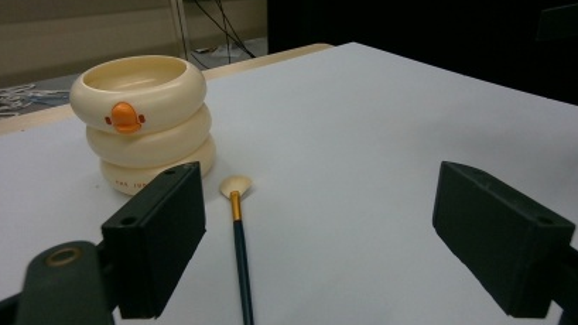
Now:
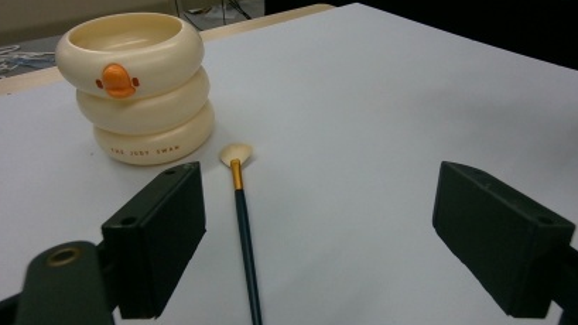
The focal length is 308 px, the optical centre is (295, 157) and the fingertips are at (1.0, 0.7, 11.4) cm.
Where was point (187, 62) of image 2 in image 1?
[190, 100]
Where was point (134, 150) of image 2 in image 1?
[138, 182]
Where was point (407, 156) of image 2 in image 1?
[405, 185]
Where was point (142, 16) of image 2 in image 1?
[150, 58]
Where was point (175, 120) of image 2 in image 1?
[178, 154]
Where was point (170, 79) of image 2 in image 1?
[174, 116]
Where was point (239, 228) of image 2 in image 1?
[237, 259]
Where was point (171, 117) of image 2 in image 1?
[174, 151]
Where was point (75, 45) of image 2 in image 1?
[88, 86]
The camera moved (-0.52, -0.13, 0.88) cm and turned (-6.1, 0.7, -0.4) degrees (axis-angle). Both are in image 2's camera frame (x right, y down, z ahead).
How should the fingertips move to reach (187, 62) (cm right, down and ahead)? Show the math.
Match in image 1: (190, 100)
Lens distortion: small
Corrected for the turn = (190, 100) rotated by (6.1, -0.7, 0.4) degrees = (183, 64)
Shift in x = 183 - 187 = -4 px, too small to triangulate
Depth ≈ 22.5 cm
Right of the camera = (x - centre x) · depth / focal length = (187 - 295) · 22.5 / 308 = -7.9 cm
Down from the camera = (y - centre y) · depth / focal length = (62 - 157) · 22.5 / 308 = -6.9 cm
From the fingertips = (right, down, depth) - fingertips = (-7.9, -6.9, 22.5) - (1.0, 0.7, 11.4) = (-8.9, -7.6, 11.1) cm
Is that point where the fingertips would close? no
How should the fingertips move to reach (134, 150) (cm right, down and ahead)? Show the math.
Match in image 1: (138, 182)
Lens distortion: small
Corrected for the turn = (138, 182) rotated by (6.1, -0.7, 0.4) degrees = (134, 148)
Shift in y = 148 - 150 = -2 px, too small to triangulate
Depth ≈ 24.1 cm
Right of the camera = (x - centre x) · depth / focal length = (134 - 295) · 24.1 / 308 = -12.6 cm
Down from the camera = (y - centre y) · depth / focal length = (150 - 157) · 24.1 / 308 = -0.5 cm
From the fingertips = (right, down, depth) - fingertips = (-12.6, -0.5, 24.1) - (1.0, 0.7, 11.4) = (-13.6, -1.2, 12.7) cm
Is that point where the fingertips would close? no
